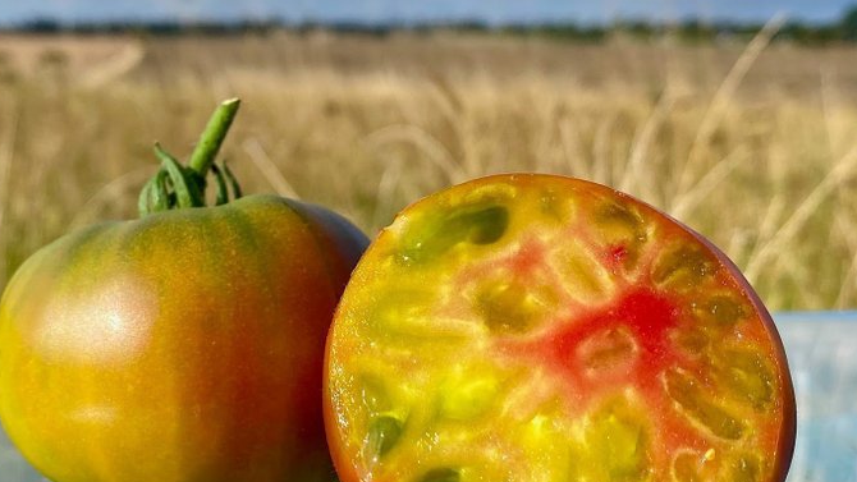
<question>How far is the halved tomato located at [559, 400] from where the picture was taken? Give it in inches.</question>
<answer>11.5 inches</answer>
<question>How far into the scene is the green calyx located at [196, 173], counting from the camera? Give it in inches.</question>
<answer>13.9 inches</answer>
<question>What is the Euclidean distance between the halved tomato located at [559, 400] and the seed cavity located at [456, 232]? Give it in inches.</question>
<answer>1.6 inches</answer>
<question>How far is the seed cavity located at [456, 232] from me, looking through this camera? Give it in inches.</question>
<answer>12.3 inches</answer>
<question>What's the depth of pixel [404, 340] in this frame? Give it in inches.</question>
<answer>11.9 inches</answer>
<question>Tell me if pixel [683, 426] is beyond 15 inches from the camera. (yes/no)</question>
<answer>No</answer>
